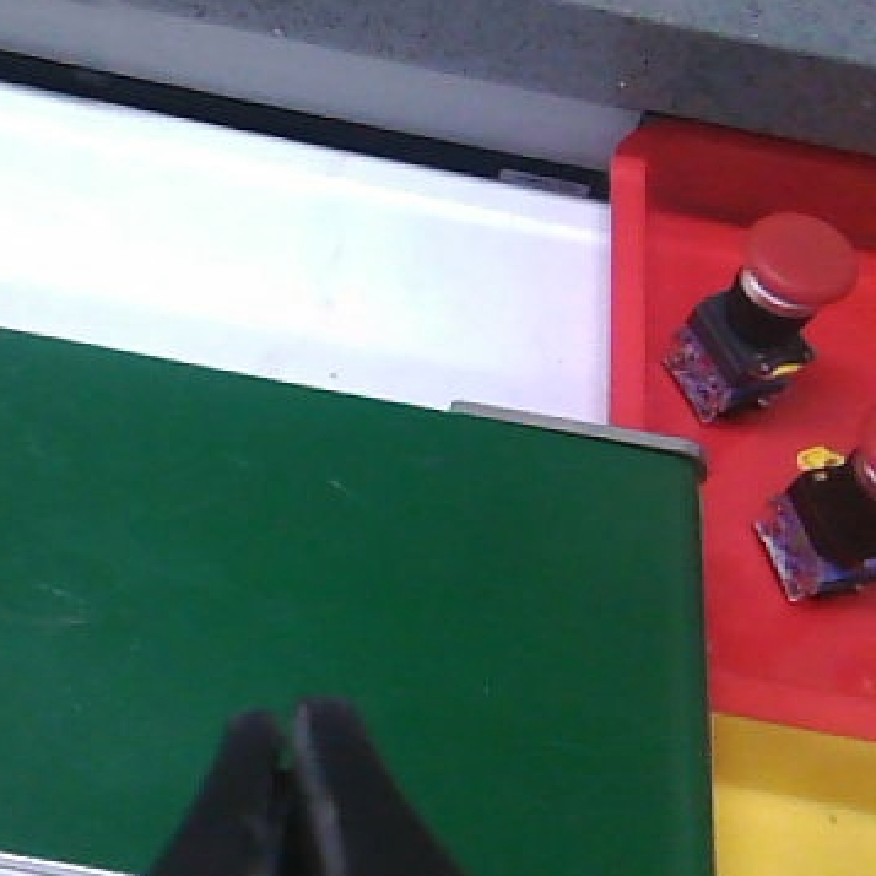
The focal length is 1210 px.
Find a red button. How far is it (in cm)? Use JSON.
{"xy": [796, 256], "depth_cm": 39.4}
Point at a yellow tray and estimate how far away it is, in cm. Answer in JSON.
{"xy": [830, 820], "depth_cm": 37.5}
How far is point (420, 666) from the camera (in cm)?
31.6
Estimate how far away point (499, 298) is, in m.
0.476
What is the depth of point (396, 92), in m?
0.488
